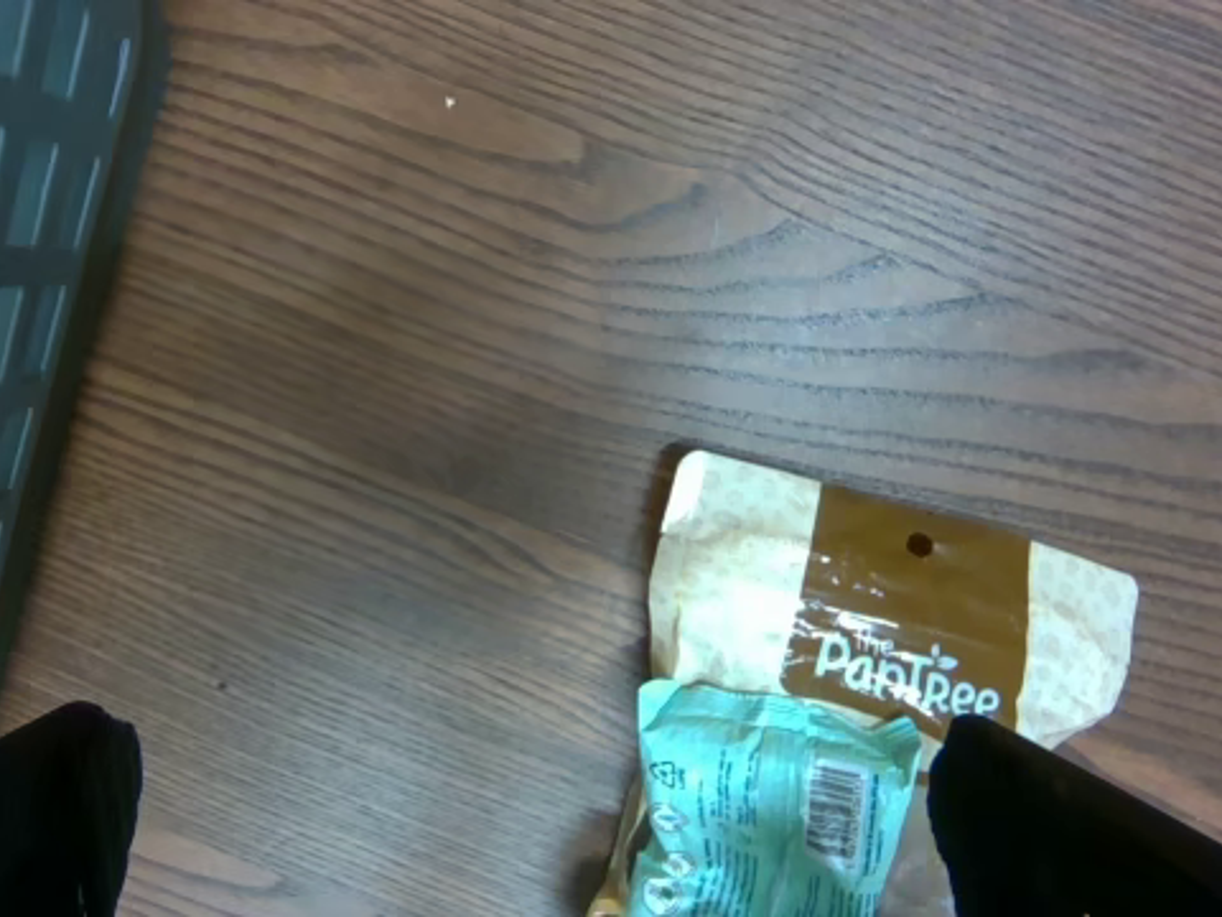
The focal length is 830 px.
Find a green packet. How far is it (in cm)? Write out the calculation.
Pixel: (777, 785)
Endpoints: (647, 798), (904, 810)
Size in pixels = √((904 − 647)² + (810 − 798)²) = 257 px
Physical size ≈ 7.3 cm
Distance = focal length × physical size ÷ size in pixels = 830 × 7.3 ÷ 257 = 23.6 cm
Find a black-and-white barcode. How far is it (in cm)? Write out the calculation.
Pixel: (838, 780)
Endpoints: (830, 858), (839, 764)
Size in pixels = √((839 − 830)² + (858 − 764)²) = 94 px
Physical size ≈ 2.6 cm
Distance = focal length × physical size ÷ size in pixels = 830 × 2.6 ÷ 94 = 23.0 cm
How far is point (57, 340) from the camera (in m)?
0.250
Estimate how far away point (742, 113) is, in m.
0.252
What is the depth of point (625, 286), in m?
0.262
